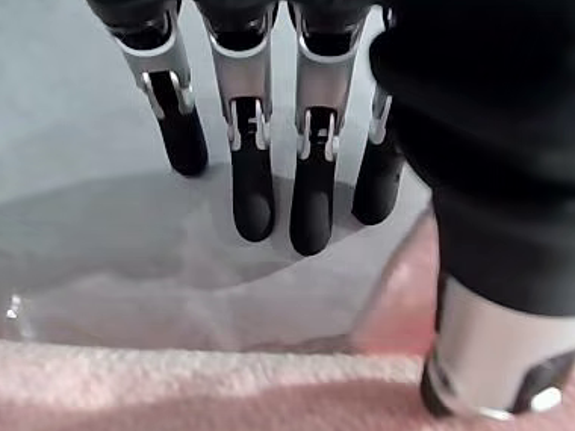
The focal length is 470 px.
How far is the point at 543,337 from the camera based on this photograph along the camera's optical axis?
89mm

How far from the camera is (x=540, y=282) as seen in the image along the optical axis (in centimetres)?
7.8

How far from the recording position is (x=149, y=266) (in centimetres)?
18.2

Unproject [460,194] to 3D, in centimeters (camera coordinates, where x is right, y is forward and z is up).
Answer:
(2.7, 7.2, 0.3)

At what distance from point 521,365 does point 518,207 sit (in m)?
0.044

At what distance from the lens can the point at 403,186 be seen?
171 millimetres

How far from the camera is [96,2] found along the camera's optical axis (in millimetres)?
95

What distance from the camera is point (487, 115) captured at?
6.1 centimetres

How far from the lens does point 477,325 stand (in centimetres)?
9.3

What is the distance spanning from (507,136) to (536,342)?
0.159ft

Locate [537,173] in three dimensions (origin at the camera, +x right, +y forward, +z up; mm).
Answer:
(34, 64, 6)

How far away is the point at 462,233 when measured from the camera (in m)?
0.081

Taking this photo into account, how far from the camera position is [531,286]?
3.15 inches

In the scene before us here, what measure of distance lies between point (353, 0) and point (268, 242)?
0.110 m

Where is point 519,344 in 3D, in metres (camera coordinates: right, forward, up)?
(0.045, 0.092, -0.025)
